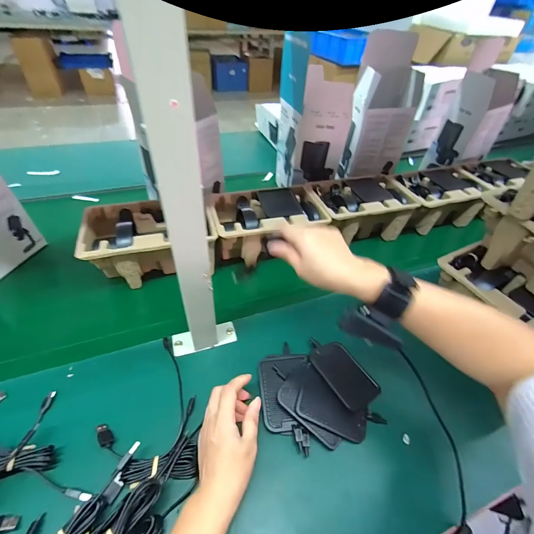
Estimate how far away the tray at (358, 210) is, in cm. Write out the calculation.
Edges: (326, 212), (420, 203)
Physical span ≈ 22.4 cm
Span in the image = sqrt((420 - 326)^2 + (212 - 203)^2) = 94 px
Focal length ≈ 280 px
Distance = focal length * physical span / span in the image = 280 * 22.4 / 94 = 66.7 cm
